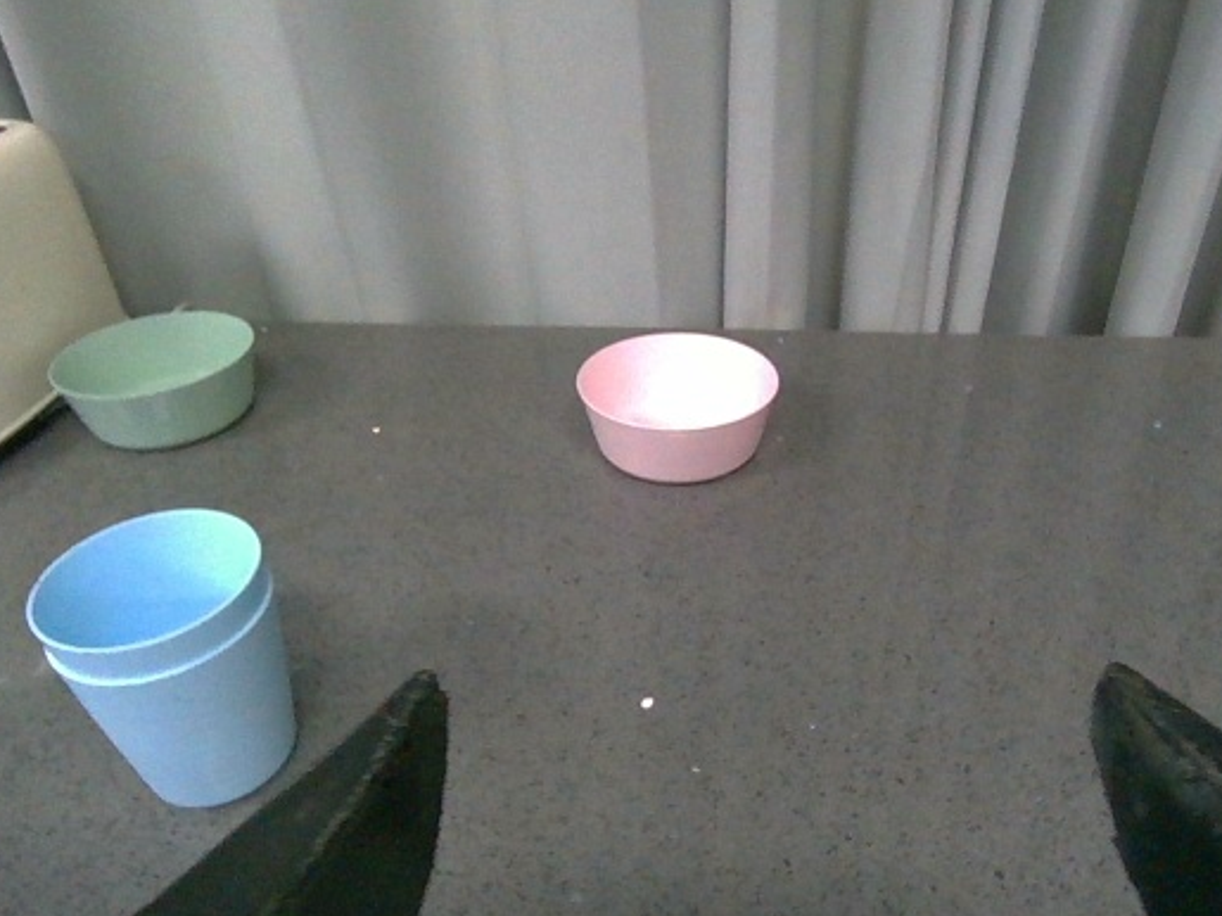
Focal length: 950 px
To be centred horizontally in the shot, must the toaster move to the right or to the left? Right.
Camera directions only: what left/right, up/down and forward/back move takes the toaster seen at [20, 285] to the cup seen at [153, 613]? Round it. Right by 8in / down by 7in / back by 9in.
